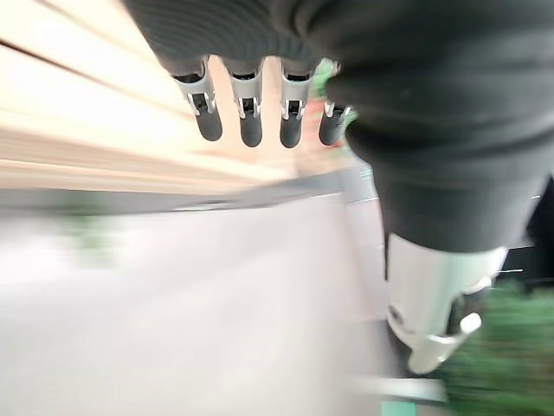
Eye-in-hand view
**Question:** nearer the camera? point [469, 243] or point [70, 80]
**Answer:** point [469, 243]

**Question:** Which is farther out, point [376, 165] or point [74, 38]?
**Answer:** point [74, 38]

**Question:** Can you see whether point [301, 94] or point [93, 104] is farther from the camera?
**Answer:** point [93, 104]

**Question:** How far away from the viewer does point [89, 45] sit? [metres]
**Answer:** 0.237 m

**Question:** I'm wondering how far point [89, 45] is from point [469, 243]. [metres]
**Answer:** 0.315 m

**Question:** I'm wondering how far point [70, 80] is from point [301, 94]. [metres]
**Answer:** 0.204 m

